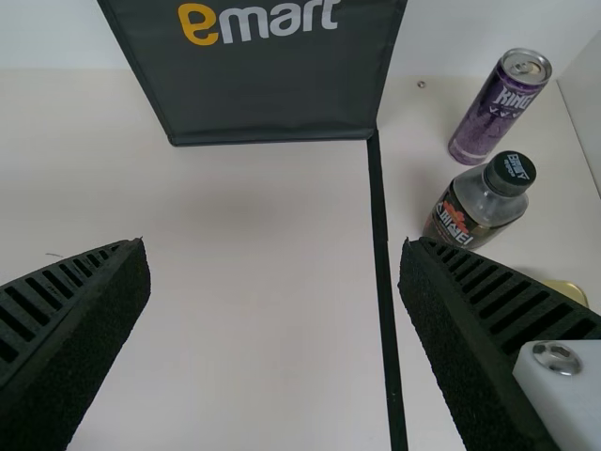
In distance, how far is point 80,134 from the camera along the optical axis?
1.749 ft

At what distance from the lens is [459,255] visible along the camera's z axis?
0.099 meters

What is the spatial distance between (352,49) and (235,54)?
126 mm

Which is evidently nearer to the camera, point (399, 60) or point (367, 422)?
point (367, 422)

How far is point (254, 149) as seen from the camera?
0.526 meters

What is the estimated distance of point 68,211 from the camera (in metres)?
0.480

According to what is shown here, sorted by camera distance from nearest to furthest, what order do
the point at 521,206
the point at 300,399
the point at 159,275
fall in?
the point at 521,206
the point at 300,399
the point at 159,275

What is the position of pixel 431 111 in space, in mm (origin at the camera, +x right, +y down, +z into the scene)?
(199, -174, 562)

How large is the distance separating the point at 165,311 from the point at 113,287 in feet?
1.193

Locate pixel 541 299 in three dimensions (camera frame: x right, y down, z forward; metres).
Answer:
(0.052, 0.016, 0.079)

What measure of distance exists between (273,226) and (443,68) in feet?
1.244

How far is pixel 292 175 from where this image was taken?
50.9 cm

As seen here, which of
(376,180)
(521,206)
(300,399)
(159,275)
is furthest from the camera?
(376,180)

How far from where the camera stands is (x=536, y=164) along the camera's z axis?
52.5 cm

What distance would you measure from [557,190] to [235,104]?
45.3 centimetres

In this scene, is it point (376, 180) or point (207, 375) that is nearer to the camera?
point (207, 375)

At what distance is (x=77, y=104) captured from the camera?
55.7 cm

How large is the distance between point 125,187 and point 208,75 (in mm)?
198

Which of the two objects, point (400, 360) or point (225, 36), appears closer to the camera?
point (225, 36)

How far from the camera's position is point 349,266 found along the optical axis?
17.90 inches

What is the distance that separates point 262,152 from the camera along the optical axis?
0.524 meters

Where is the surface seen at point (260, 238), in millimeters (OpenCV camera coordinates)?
(-51, 17, 468)

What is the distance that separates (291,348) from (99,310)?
35.0cm
